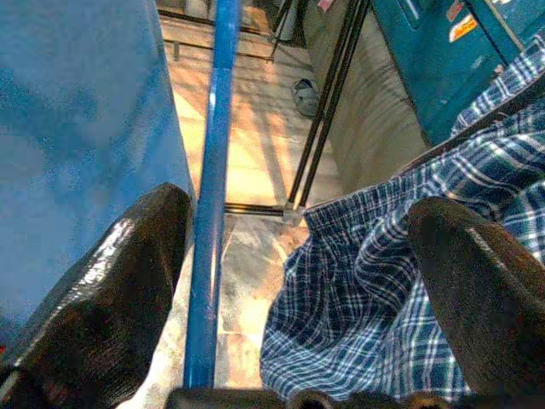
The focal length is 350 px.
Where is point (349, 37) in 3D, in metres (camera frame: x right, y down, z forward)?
(0.159, -0.332, 0.710)

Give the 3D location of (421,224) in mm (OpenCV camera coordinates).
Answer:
(41, 7, 95)

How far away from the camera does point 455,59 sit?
53.9cm

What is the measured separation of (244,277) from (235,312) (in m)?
0.088

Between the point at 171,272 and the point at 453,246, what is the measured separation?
0.066 metres

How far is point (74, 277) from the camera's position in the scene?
0.202ft

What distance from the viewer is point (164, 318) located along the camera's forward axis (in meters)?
0.080

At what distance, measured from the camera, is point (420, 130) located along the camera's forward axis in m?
0.651

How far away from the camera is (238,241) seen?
0.907m

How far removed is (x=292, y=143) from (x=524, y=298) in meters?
1.058

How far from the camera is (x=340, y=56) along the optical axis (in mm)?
742

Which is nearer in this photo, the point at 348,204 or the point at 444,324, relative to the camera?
the point at 444,324

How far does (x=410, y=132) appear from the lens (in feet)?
2.223

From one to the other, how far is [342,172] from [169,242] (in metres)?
0.906

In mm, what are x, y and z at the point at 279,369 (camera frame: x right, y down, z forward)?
(8, 182, 368)

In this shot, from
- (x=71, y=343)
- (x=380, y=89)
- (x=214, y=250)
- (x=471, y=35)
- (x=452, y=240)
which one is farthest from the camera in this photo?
(x=380, y=89)

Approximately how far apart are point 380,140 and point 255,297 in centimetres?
47.5

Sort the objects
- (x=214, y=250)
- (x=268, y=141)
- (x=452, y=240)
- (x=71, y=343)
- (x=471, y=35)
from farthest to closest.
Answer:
(x=268, y=141) → (x=471, y=35) → (x=214, y=250) → (x=452, y=240) → (x=71, y=343)

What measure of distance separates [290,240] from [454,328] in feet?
2.844

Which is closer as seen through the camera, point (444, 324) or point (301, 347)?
point (444, 324)

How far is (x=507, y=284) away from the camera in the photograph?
0.064 m

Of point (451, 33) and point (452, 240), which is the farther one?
point (451, 33)

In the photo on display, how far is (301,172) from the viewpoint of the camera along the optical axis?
896 millimetres
